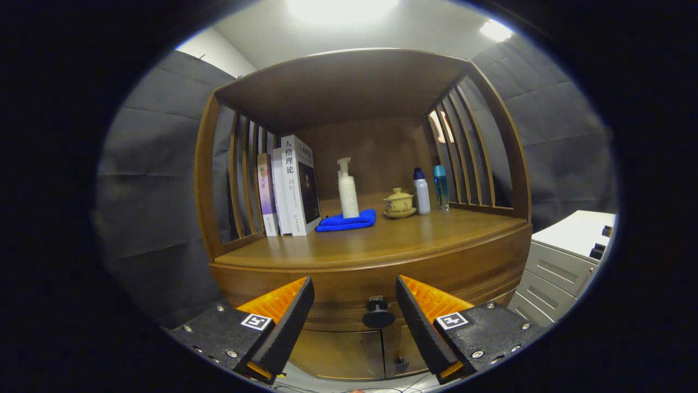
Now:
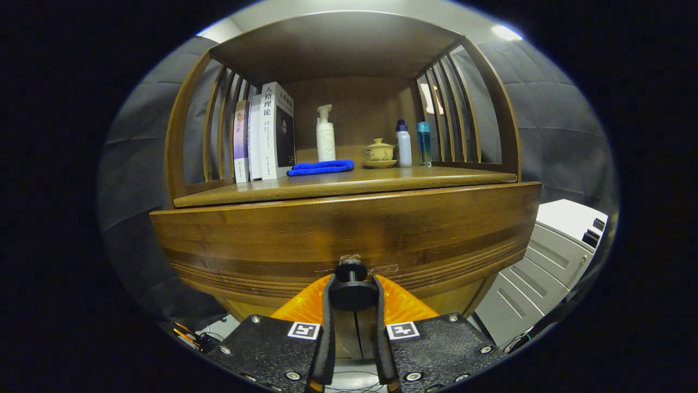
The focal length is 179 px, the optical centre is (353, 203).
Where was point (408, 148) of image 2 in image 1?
[426, 196]
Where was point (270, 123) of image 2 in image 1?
[294, 182]
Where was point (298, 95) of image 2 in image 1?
[315, 144]
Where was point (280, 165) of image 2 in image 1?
[308, 220]
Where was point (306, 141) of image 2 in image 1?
[328, 190]
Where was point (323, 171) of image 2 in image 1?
[349, 228]
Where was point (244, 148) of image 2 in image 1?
[271, 204]
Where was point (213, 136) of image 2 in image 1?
[240, 190]
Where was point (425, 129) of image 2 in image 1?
[441, 173]
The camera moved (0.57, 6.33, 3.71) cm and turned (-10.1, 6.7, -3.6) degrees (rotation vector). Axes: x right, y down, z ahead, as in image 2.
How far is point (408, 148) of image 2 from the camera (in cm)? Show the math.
Match in image 1: (426, 196)
Lens distortion: too large to triangulate
Depth ≈ 40.0 cm
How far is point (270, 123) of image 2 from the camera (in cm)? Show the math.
Match in image 1: (294, 182)
Lens distortion: too large to triangulate
Depth ≈ 31.1 cm
